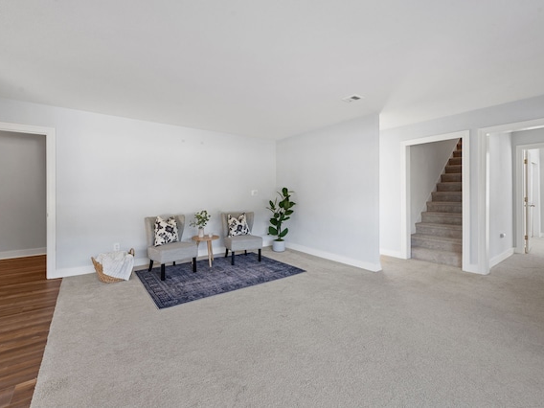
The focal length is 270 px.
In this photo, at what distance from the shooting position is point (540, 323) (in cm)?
261

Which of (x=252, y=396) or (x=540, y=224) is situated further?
(x=540, y=224)

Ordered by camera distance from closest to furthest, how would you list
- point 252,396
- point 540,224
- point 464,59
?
point 252,396 < point 464,59 < point 540,224

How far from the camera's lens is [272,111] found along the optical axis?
4004mm

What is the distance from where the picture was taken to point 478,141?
4.05 meters

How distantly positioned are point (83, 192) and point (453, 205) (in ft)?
21.7

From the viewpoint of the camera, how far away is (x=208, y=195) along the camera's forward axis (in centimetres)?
520

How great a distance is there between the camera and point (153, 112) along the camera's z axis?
3.97 metres

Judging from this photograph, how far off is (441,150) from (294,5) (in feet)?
18.6

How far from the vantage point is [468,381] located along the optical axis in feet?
5.89

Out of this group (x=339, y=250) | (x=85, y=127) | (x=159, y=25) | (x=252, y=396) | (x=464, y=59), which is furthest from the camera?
(x=339, y=250)

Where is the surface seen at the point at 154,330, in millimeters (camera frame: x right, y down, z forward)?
(-1057, 1138, 2366)

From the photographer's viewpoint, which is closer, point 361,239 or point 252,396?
point 252,396

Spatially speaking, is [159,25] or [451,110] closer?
[159,25]

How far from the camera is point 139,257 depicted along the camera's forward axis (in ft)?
14.4

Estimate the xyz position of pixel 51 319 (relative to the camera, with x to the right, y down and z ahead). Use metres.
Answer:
(-2.17, 1.13, 2.55)

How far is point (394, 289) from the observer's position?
346cm

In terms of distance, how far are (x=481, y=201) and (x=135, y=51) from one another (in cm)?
478

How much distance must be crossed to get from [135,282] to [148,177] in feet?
5.80

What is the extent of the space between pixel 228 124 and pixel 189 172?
115 cm

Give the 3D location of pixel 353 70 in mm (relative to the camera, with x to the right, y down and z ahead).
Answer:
(805, -1324, 2700)

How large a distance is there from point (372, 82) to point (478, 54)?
3.00 ft

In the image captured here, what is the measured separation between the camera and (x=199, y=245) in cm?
506
